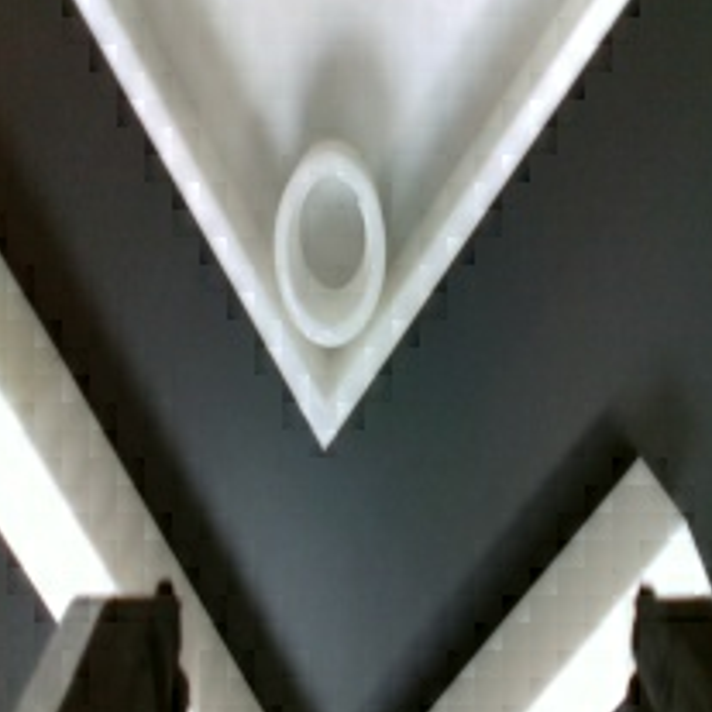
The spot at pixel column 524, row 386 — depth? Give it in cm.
Approx. 19.6 centimetres
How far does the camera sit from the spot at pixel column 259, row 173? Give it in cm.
Approx. 18.1 centimetres
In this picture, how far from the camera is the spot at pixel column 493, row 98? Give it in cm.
Approx. 17.8 centimetres
